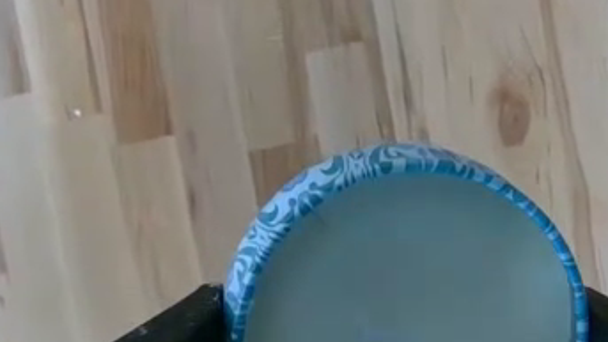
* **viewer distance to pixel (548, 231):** 92 millimeters.
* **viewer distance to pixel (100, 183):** 373 millimeters.
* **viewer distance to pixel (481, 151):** 318 millimeters.
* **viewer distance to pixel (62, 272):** 380 millimeters.
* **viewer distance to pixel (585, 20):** 306 millimeters.
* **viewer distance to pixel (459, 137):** 321 millimeters.
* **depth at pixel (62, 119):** 379 millimeters.
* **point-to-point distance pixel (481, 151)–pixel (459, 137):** 14 millimeters.
